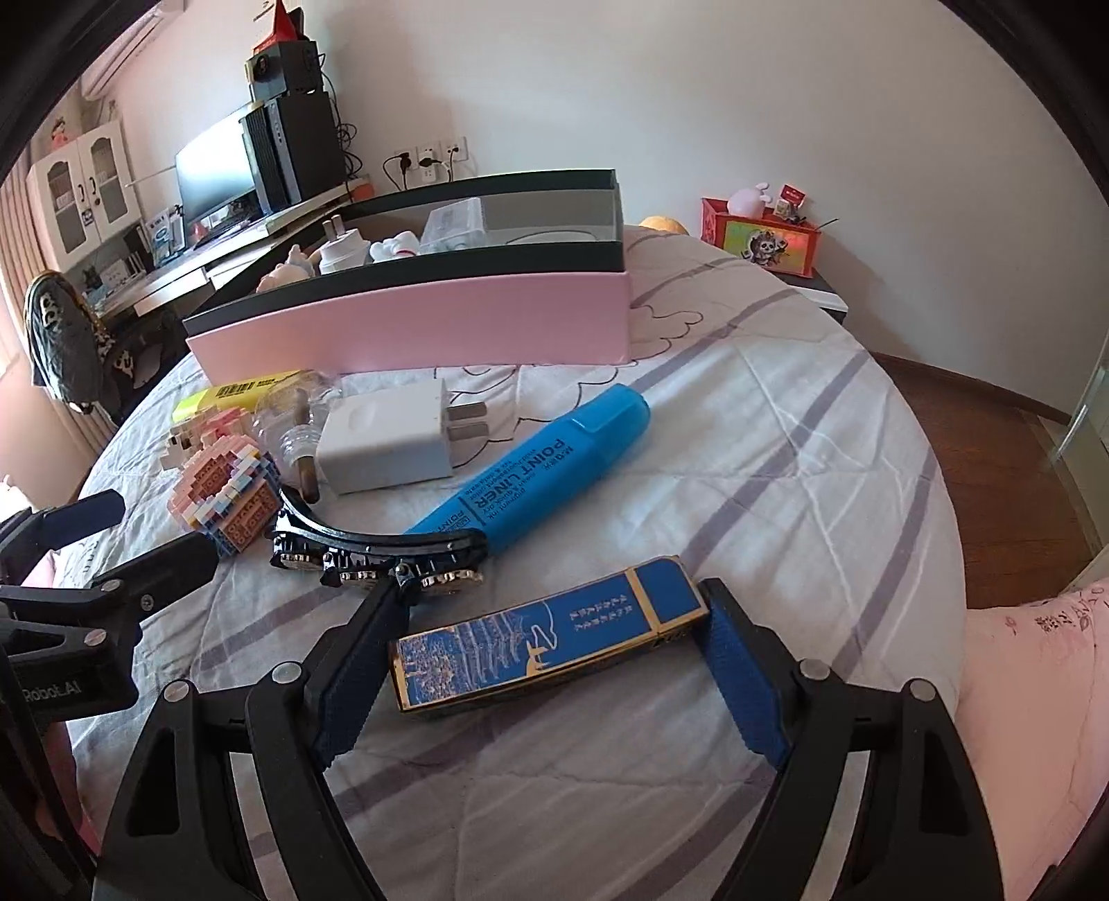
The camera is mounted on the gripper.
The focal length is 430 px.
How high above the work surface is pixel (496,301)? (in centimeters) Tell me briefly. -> It's 3.1 cm up.
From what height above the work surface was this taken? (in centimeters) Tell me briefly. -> It's 10.8 cm up.
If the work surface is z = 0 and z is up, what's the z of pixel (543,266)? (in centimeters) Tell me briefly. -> It's 4.6 cm up.
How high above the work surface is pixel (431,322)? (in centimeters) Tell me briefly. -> It's 2.3 cm up.
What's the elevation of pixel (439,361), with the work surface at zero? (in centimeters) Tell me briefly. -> Its height is 0.0 cm.
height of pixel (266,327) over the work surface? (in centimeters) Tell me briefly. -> Its height is 3.7 cm.
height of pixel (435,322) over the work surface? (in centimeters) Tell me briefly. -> It's 2.3 cm up.
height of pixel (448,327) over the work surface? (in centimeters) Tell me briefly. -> It's 2.0 cm up.
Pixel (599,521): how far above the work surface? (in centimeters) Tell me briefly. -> Its height is 0.0 cm.
